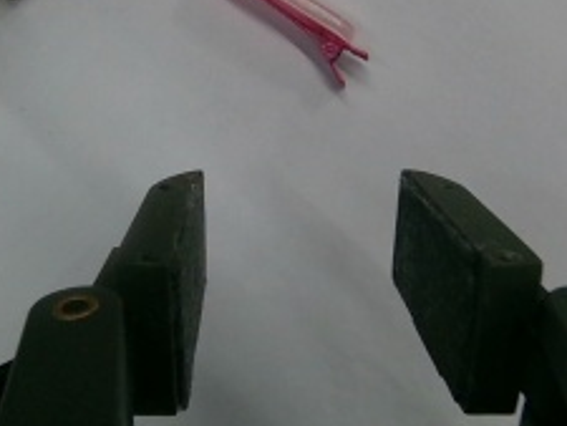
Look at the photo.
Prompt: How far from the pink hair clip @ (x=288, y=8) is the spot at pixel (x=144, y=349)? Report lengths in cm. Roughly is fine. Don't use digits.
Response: Eleven centimetres

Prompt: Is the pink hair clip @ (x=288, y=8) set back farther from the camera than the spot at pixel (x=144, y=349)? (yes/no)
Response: Yes

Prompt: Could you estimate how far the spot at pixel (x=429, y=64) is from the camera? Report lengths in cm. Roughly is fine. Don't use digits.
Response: Sixteen centimetres

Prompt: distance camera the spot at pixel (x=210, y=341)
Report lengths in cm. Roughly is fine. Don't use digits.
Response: Fourteen centimetres

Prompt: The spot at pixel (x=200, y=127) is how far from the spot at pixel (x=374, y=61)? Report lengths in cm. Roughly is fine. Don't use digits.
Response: Five centimetres

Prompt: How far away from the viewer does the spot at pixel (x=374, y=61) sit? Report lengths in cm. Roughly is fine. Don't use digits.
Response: Sixteen centimetres

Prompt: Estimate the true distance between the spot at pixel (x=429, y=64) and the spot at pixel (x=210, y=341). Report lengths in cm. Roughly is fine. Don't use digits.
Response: Ten centimetres

